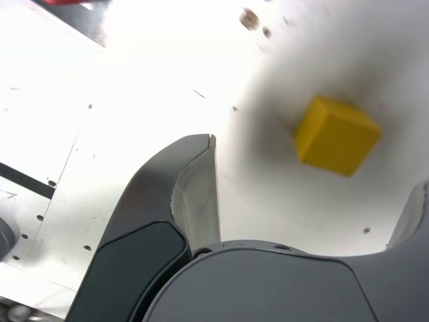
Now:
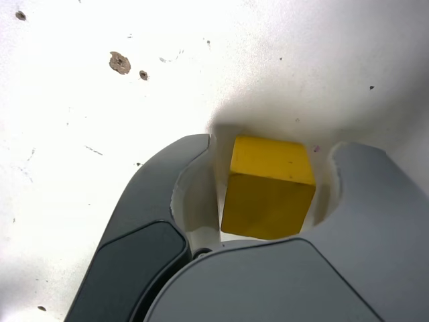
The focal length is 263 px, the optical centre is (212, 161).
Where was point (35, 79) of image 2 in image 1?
[168, 25]
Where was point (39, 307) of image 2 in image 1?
[85, 247]
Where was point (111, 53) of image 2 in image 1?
[244, 9]
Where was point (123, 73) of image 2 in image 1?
[250, 29]
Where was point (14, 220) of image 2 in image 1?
[93, 157]
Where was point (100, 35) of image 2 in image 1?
out of view
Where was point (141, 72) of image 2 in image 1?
[265, 30]
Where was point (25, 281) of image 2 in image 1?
[81, 219]
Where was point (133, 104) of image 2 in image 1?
[249, 57]
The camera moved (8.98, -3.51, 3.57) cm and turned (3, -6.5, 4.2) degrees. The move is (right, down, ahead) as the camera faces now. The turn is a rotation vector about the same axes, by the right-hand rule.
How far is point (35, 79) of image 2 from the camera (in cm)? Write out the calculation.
Same point in image 1: (168, 25)
Lens distortion: small
With the camera's turn undone = (168, 25) rotated by (-3, 6.5, -4.2) degrees = (190, 46)
Shift in x = 190 - 35 = 155 px
Pixels from centre = 190 - 212 = -22 px
Depth = (focal length * move right - pixels from centre * move ahead) / shift = (263 * 8.98 - (-22) * 3.57) / 155 = (2361.74 - (-78.54)) / 155 = 2440.28 / 155 = 15.7 cm
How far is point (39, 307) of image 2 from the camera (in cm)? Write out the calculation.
Same point in image 1: (85, 247)
Lens distortion: small
With the camera's turn undone = (85, 247) rotated by (-3, 6.5, -4.2) degrees = (125, 266)
Shift in x = 125 - 39 = 86 px
Pixels from centre = 125 - 212 = -87 px
Depth = (focal length * move right - pixels from centre * move ahead) / shift = (263 * 8.98 - (-87) * 3.57) / 86 = (2361.74 - (-310.59)) / 86 = 2672.33 / 86 = 31.1 cm
